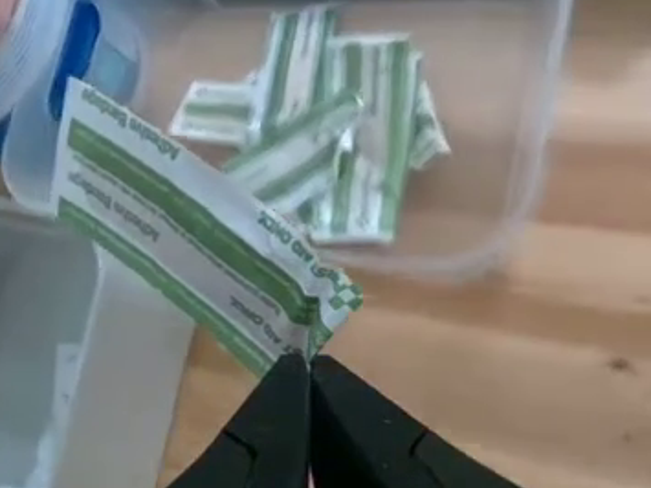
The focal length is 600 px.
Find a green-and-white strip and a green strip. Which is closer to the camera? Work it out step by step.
Green-and-white strip: pixel (285, 171), depth ≈ 25.1 cm
Green strip: pixel (235, 340), depth ≈ 13.0 cm
Comparison: 13.0 < 25.1
Closer: green strip
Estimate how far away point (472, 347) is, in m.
0.228
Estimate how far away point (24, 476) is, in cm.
29.7
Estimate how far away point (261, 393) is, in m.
0.087
